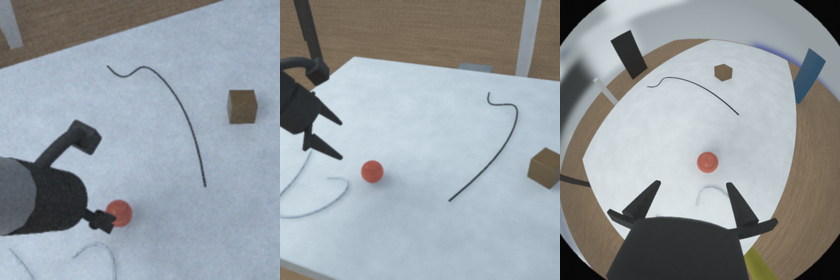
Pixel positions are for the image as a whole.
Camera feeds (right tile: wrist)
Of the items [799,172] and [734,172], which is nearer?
[734,172]

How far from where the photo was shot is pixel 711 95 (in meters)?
0.282

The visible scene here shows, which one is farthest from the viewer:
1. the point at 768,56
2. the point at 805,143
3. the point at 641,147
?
the point at 805,143

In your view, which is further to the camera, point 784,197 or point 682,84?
point 784,197

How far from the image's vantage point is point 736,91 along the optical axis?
282 millimetres

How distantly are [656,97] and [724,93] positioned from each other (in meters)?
0.219

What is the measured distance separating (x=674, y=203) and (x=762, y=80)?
47.1cm

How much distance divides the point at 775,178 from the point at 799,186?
118.8 centimetres

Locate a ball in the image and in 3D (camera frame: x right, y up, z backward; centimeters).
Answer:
(707, 162), at (1.3, -3.6, -16.8)

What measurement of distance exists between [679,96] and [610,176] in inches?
12.61

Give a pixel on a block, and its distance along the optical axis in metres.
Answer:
[723, 72], 0.273 metres

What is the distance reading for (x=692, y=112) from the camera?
0.864 feet

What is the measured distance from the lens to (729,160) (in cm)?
20.3

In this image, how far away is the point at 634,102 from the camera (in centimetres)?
32.1

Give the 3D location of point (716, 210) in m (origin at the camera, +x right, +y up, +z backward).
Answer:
(0.032, -0.134, -0.165)

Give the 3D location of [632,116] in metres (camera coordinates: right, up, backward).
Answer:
(-0.222, 0.079, -0.291)

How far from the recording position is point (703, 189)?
18.2 cm

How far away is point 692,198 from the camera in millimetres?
180

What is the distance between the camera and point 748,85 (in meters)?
0.291
